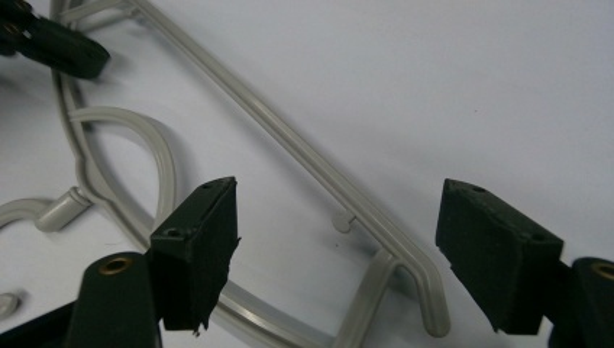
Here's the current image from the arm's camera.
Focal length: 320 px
depth of the surface at (246, 86): 21.4 centimetres.
est. distance the surface at (417, 63) to the surface at (520, 23): 7.9 centimetres.
sensor-to-surface at (136, 206) distance: 18.2 centimetres.
camera range to the surface at (57, 271): 16.9 centimetres.
